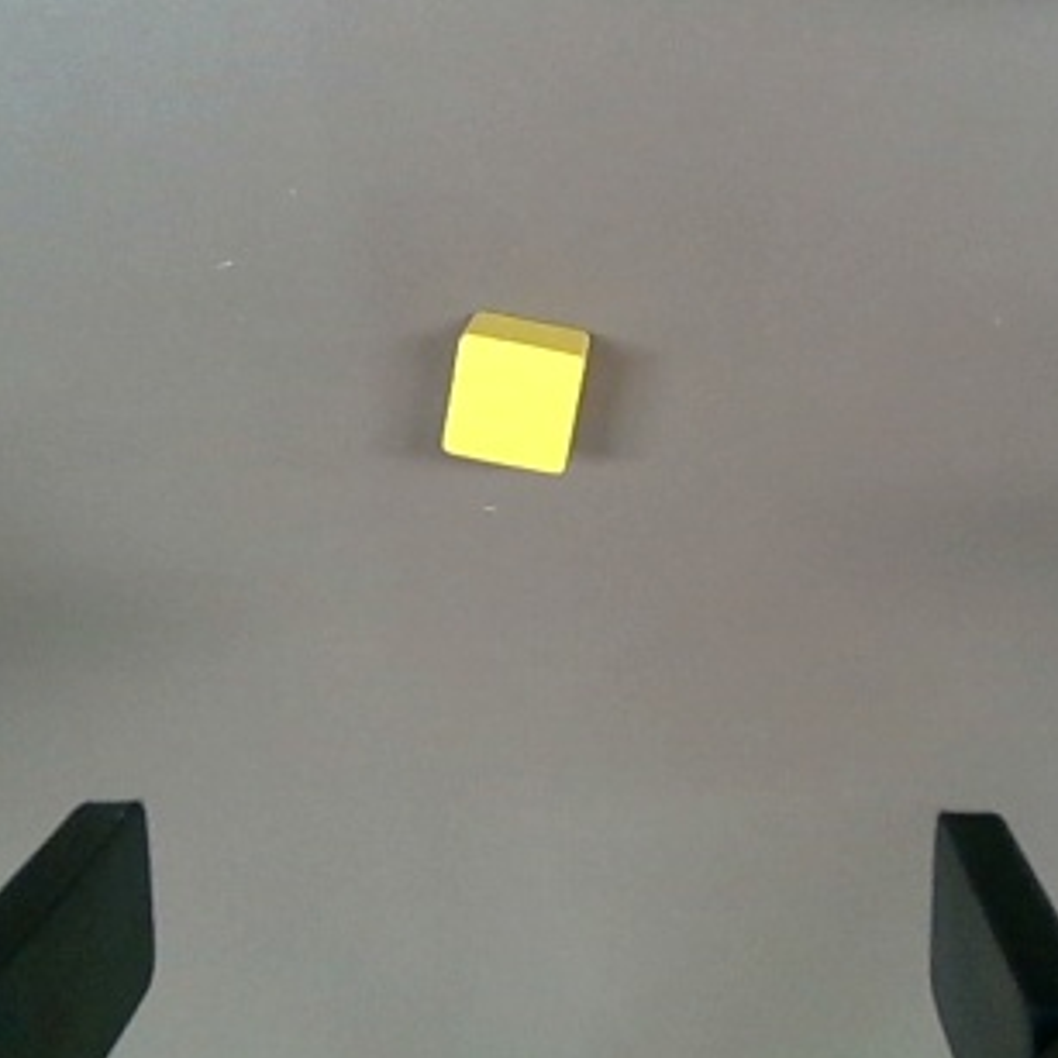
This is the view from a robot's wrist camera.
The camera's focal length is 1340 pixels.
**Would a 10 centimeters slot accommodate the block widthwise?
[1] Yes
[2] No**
1

